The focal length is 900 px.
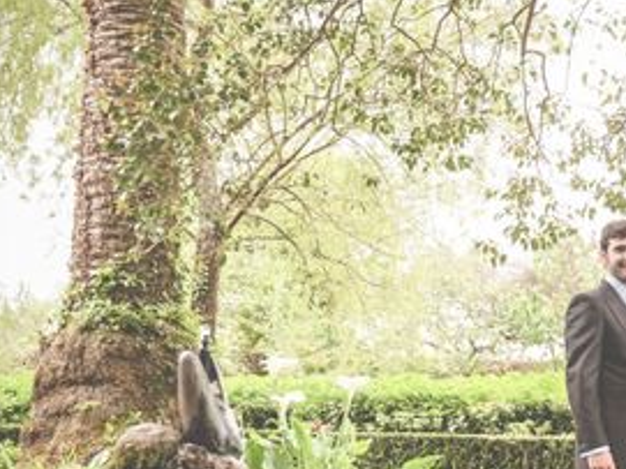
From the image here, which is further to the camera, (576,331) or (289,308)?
(289,308)

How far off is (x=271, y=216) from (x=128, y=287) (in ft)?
35.8

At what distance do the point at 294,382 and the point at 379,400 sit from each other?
6.20ft

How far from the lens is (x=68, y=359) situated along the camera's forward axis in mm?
6370

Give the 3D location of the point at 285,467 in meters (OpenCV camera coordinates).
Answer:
(-0.13, 1.14, 4.40)

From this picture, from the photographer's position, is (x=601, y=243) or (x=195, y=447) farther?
(x=601, y=243)

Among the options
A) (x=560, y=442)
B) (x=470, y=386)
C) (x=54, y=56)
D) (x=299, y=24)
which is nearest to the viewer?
(x=299, y=24)

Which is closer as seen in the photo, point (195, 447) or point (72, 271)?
point (195, 447)

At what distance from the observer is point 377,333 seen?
18.2 metres

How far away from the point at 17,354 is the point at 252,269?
23.0ft

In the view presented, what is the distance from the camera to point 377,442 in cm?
1019

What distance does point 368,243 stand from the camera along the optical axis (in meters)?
15.4

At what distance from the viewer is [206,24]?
543 centimetres

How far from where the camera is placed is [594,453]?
4129 mm

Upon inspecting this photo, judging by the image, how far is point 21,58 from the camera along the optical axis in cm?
1347

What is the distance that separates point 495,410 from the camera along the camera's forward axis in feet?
34.6

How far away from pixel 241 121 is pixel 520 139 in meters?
2.81

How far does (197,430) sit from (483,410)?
8695mm

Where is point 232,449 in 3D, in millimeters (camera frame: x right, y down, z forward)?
(-208, 571, 2422)

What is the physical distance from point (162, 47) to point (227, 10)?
0.45 m

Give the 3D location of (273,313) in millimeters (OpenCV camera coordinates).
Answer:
(-957, 2061, 23783)

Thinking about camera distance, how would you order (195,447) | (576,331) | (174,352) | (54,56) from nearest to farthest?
1. (195,447)
2. (576,331)
3. (174,352)
4. (54,56)

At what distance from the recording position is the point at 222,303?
97.4 feet
